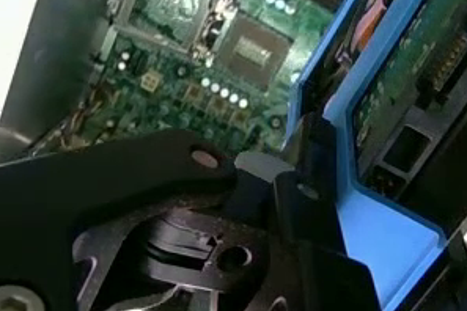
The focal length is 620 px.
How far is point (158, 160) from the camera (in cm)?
10.2
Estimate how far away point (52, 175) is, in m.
0.088
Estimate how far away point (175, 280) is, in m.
0.107
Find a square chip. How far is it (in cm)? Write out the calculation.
Pixel: (252, 54)
Opposite edges: (225, 37), (281, 67)
Apparent span = sqrt((281 - 225)^2 + (67 - 37)^2) = 64 px
Physical span ≈ 4.2 cm
Distance from the camera = focal length * physical span / apparent span = 620 * 4.2 / 64 = 40.7 cm
